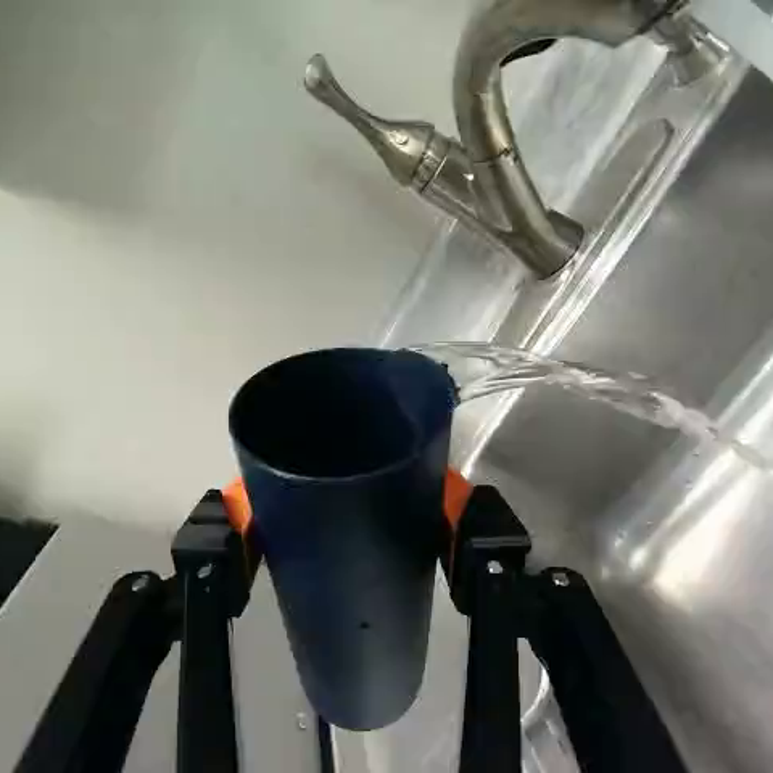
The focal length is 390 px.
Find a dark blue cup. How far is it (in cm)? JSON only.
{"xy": [340, 430], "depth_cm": 17.1}
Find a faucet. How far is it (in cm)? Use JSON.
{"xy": [477, 177], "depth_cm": 28.4}
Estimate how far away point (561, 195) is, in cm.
41.3
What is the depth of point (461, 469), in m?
0.383
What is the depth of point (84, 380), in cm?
44.5
